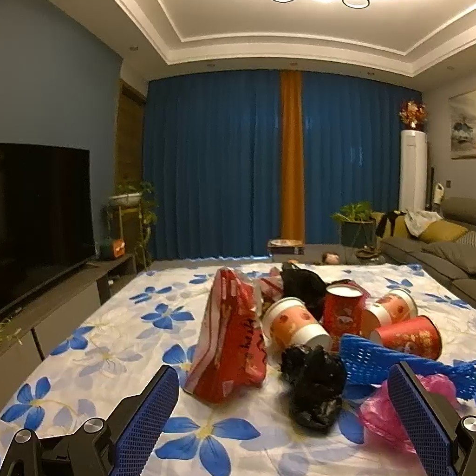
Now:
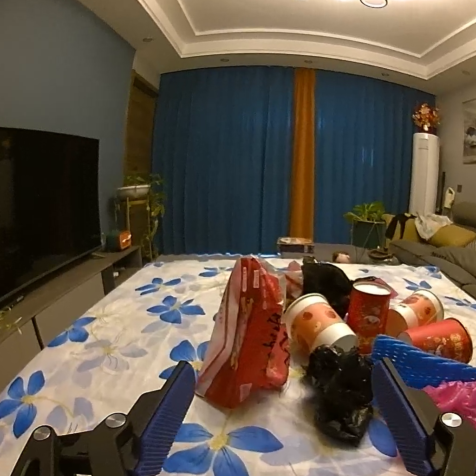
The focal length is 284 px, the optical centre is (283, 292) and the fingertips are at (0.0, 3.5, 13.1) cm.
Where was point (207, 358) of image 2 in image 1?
[195, 360]
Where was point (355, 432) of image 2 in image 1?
[324, 421]
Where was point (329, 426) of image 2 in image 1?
[301, 416]
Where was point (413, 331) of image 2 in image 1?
[383, 330]
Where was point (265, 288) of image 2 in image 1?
[240, 297]
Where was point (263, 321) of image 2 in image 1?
[239, 326]
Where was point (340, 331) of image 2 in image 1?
[313, 332]
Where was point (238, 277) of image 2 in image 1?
[218, 286]
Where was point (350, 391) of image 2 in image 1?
[318, 385]
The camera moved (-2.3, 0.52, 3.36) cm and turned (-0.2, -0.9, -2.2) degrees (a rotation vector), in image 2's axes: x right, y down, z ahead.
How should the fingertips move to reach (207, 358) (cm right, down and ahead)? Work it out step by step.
Match in image 1: (195, 360)
Lens distortion: too large to triangulate
Depth by eye ≈ 29.6 cm
Right of the camera ≈ -8.2 cm
Down from the camera ≈ 7.2 cm
Offset = (right, down, depth) − fingertips = (-8.2, 7.2, 29.6) − (0.0, 3.5, 13.1) = (-8.2, 3.7, 16.5) cm
Between the fingers? no
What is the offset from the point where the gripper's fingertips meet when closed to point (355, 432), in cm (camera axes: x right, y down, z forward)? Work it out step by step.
Match in image 1: (324, 421)
Lens distortion: too large to triangulate
Depth by eye ≈ 21.4 cm
Right of the camera ≈ 6.1 cm
Down from the camera ≈ 11.9 cm
Offset = (right, down, depth) − fingertips = (6.1, 11.9, 21.4) − (0.0, 3.5, 13.1) = (6.1, 8.4, 8.3) cm
Between the fingers? no
